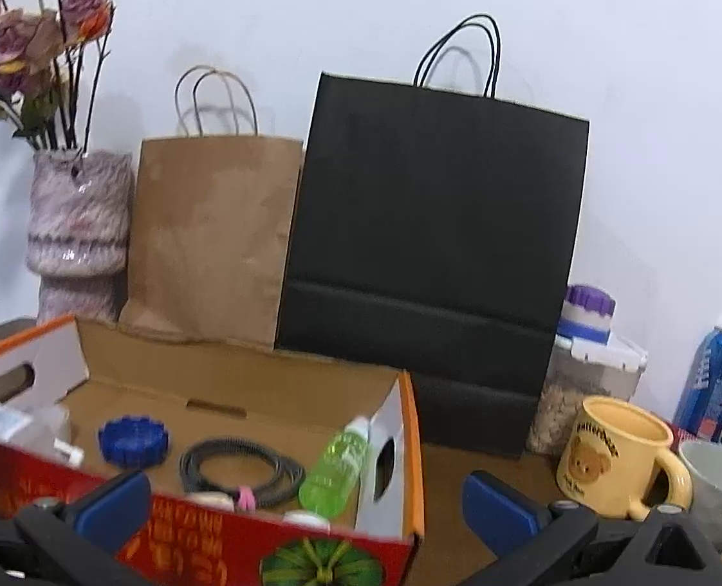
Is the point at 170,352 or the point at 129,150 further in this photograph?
the point at 129,150

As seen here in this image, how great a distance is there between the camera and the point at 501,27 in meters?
0.477

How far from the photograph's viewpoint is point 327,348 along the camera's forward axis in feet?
1.445

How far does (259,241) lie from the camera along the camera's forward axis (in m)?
0.485

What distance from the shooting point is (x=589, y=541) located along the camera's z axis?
0.075 metres

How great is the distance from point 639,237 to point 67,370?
0.632 m

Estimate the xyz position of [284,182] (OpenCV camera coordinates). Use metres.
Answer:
(-0.077, -0.116, 0.485)

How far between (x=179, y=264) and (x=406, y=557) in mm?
409

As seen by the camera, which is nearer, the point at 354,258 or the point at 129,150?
the point at 354,258

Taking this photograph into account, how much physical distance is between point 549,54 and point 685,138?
194 millimetres

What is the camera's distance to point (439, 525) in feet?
1.012

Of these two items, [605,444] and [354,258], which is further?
[354,258]

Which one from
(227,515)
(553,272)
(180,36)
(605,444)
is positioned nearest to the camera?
(227,515)

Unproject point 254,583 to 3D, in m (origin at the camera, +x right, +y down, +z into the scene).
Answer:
(-0.049, 0.139, 0.196)

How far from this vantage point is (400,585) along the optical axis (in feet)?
0.634

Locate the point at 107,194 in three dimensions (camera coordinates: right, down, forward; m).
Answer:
(-0.280, -0.120, 0.478)

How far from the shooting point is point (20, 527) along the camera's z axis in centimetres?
6.3

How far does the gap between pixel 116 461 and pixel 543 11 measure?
0.628 meters

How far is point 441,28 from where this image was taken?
1.595 feet

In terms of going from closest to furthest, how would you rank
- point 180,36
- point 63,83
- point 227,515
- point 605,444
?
point 227,515 < point 605,444 < point 63,83 < point 180,36

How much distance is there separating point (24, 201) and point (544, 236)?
0.702 meters

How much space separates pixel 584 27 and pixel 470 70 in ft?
0.529

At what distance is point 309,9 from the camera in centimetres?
50.0
